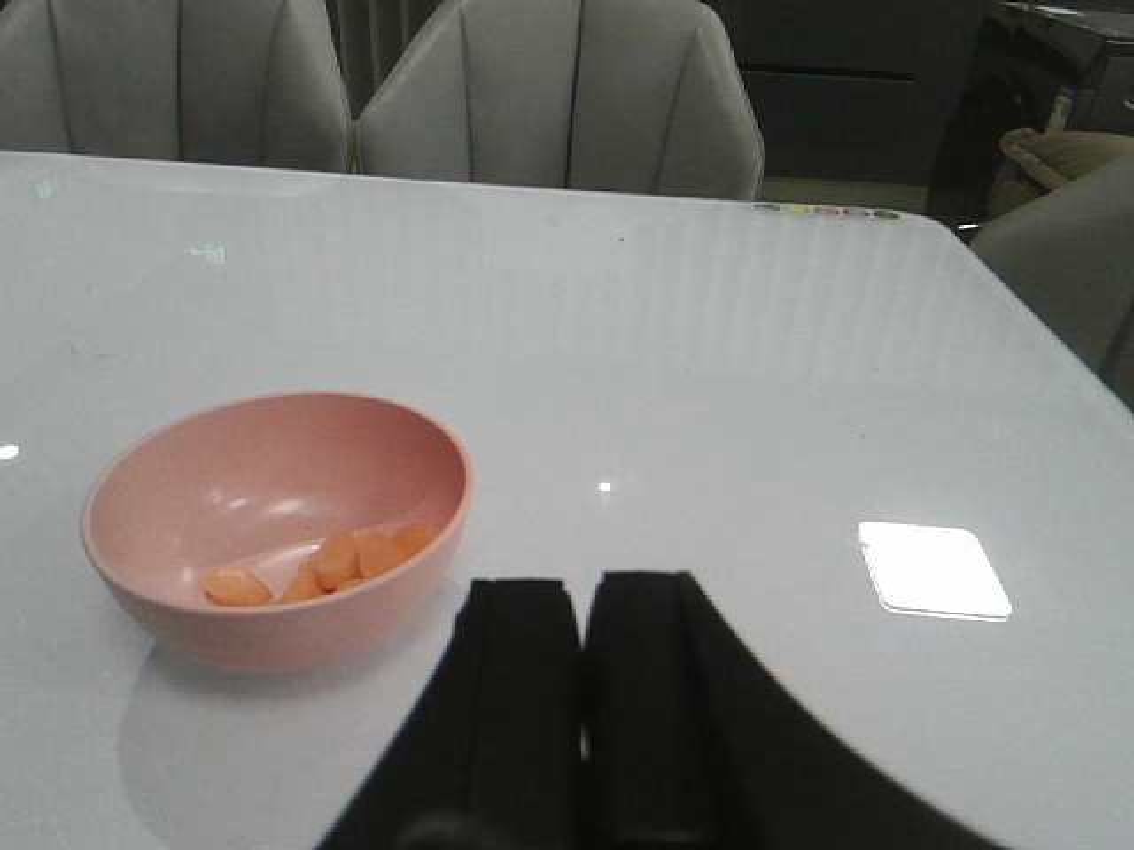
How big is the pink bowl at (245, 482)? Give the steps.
True size ≈ 12.4 cm
Edges: (82, 531), (459, 531)
Apparent size = 459 - 82 = 377 px
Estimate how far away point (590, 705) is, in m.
0.084
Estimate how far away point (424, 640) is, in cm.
33.9
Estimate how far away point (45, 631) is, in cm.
33.3
